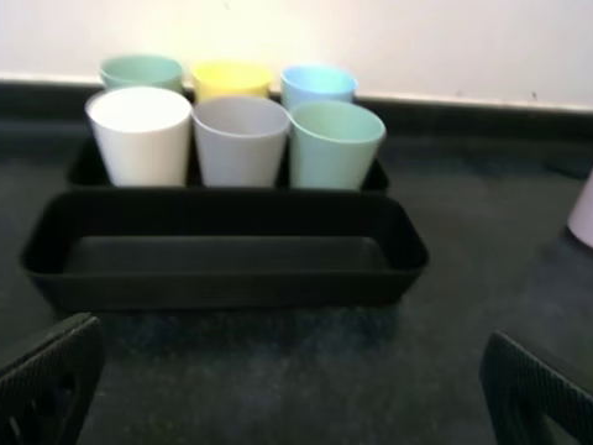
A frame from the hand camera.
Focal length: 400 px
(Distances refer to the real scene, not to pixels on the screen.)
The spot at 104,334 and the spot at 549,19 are 0.566 m apart.
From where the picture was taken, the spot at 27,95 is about 0.419 m away.
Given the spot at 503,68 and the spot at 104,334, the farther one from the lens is the spot at 503,68.
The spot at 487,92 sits 0.515 m from the camera.
